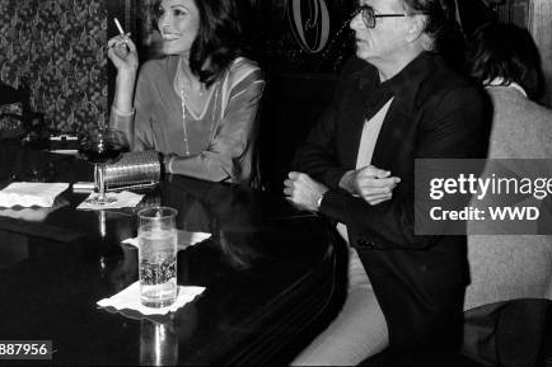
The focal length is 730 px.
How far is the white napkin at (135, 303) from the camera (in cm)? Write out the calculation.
Opposite edges: (96, 305), (205, 288)
Actual size ≈ 21.1 cm
Size in pixels = √((205 - 96)² + (305 - 288)²) = 110 px
Depth = focal length · actual size / size in pixels = 730 · 21.1 / 110 = 140.0 cm
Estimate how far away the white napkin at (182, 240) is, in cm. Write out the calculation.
Opposite edges: (123, 244), (208, 232)
Actual size ≈ 20.4 cm
Size in pixels = √((208 - 123)² + (244 - 232)²) = 86 px
Depth = focal length · actual size / size in pixels = 730 · 20.4 / 86 = 173.2 cm
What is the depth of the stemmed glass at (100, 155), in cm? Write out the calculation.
Opposite edges: (94, 129), (115, 200)
Actual size ≈ 20.2 cm
Size in pixels = √((115 - 94)² + (200 - 129)²) = 74 px
Depth = focal length · actual size / size in pixels = 730 · 20.2 / 74 = 199.3 cm
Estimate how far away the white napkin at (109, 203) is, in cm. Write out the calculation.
Opposite edges: (80, 202), (143, 198)
Actual size ≈ 17.0 cm
Size in pixels = √((143 - 80)² + (202 - 198)²) = 63 px
Depth = focal length · actual size / size in pixels = 730 · 17.0 / 63 = 197.0 cm
